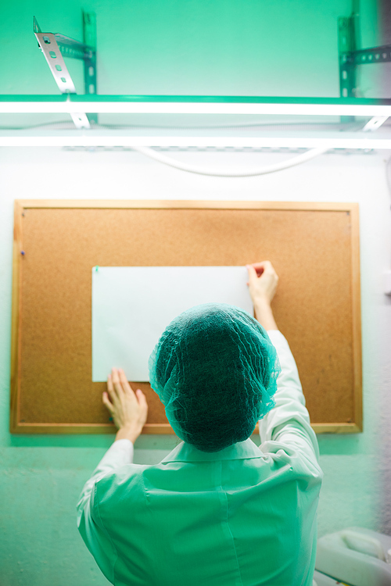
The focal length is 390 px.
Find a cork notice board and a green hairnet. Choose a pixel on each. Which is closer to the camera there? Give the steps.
Cork notice board: at (179, 241), depth ≈ 101.9 cm
Green hairnet: at (215, 375), depth ≈ 63.6 cm
Compare the depths: 63.6 < 101.9
Closer: green hairnet
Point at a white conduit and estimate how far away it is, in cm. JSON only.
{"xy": [231, 173], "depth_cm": 95.5}
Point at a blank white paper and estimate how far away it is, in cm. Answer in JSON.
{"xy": [152, 309], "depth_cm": 101.4}
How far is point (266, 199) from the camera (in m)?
1.05
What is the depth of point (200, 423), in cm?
64.9
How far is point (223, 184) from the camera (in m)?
1.05
